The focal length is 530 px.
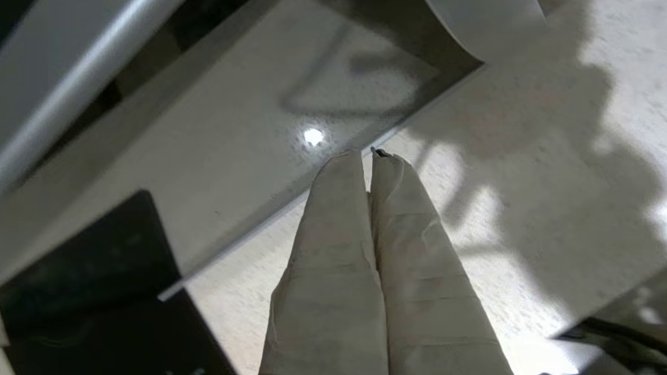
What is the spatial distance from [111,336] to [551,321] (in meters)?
0.436

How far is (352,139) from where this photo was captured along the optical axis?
39.8cm

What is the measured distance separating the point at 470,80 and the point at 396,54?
0.057m

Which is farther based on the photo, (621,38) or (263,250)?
(263,250)

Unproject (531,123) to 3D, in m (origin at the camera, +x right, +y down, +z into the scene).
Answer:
(0.126, -0.041, 0.344)

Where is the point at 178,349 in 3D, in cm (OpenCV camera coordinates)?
(-15.2, 15.9, 50.6)

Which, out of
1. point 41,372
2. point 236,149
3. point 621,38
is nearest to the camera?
point 621,38

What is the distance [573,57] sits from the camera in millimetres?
329

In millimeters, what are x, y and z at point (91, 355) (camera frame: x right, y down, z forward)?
(-269, 187, 569)

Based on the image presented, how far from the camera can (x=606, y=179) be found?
1.073ft

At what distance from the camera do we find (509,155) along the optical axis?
35.1cm

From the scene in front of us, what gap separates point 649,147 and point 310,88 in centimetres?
23.1

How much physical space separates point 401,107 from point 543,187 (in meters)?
0.111

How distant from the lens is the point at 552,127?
0.338 metres

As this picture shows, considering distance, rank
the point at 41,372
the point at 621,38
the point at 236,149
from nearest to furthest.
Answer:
the point at 621,38 → the point at 236,149 → the point at 41,372

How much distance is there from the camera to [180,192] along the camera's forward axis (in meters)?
0.470

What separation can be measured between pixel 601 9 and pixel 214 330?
394mm

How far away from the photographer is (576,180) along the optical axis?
1.099ft

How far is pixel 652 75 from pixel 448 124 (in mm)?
122

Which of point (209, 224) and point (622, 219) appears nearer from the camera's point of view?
point (622, 219)

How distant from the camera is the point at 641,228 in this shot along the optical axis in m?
0.321

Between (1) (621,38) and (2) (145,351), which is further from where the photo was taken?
(2) (145,351)

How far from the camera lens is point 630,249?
0.325 meters
